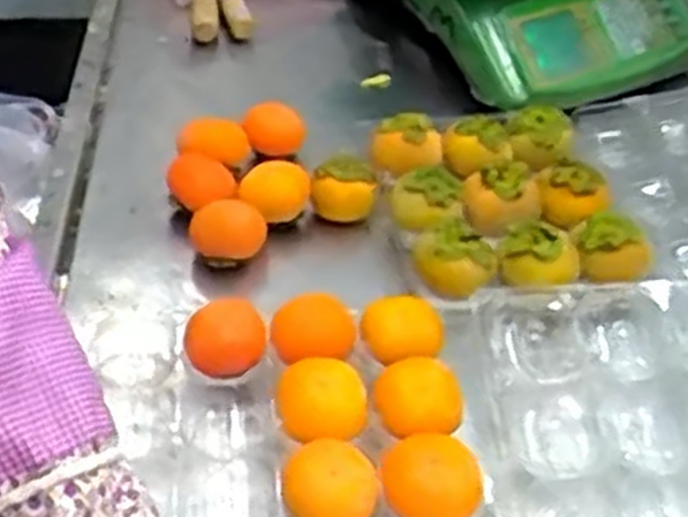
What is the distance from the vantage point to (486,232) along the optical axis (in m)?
0.681

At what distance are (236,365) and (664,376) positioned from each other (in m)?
0.246

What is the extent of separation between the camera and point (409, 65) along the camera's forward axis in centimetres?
99.9

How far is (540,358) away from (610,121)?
1.084ft

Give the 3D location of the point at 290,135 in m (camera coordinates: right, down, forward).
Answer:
(-0.043, -0.097, 0.757)

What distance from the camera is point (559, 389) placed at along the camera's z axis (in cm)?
55.4

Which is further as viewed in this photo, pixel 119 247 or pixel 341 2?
pixel 341 2

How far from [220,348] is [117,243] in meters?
0.156

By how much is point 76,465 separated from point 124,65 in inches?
24.86

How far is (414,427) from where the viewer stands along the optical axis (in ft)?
1.744

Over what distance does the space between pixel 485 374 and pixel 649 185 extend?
27.5 cm

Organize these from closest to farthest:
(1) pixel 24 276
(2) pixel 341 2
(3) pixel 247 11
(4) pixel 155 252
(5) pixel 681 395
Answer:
(1) pixel 24 276 → (5) pixel 681 395 → (4) pixel 155 252 → (3) pixel 247 11 → (2) pixel 341 2

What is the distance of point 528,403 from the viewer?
558 mm

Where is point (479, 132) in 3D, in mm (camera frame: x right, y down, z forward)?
(107, -99, 758)

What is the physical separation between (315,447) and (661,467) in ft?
0.615

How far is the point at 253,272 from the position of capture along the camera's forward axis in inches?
26.65

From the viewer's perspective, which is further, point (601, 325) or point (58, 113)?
point (58, 113)

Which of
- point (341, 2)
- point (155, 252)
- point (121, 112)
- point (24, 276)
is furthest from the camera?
point (341, 2)

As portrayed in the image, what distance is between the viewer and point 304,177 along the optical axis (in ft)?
2.311

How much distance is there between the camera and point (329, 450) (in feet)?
1.656

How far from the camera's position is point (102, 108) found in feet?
2.680

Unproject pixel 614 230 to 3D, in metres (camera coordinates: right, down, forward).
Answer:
(0.184, -0.019, 0.663)

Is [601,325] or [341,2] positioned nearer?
[601,325]
